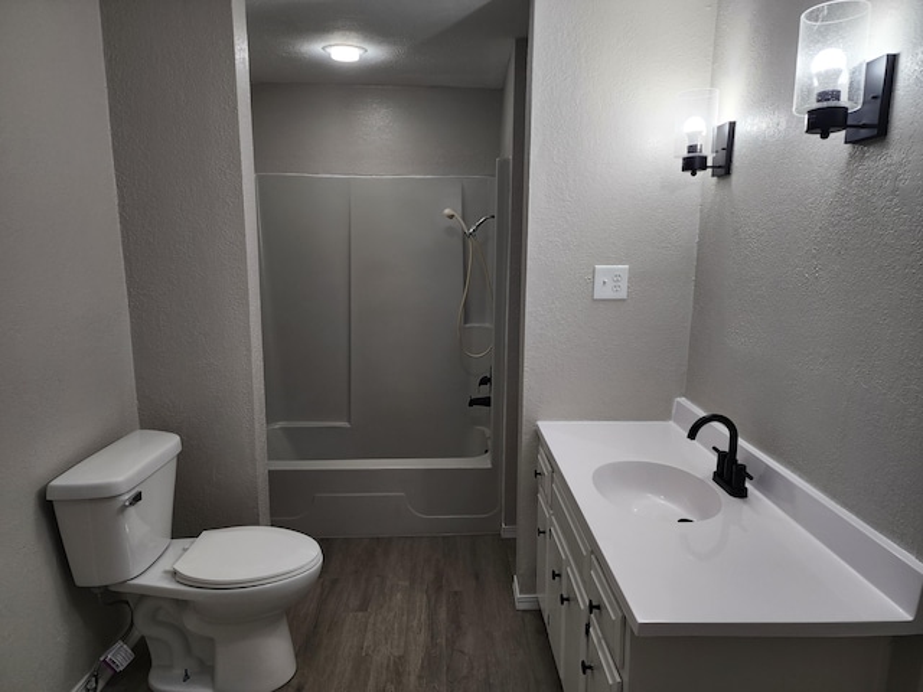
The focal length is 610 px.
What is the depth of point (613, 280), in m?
2.066
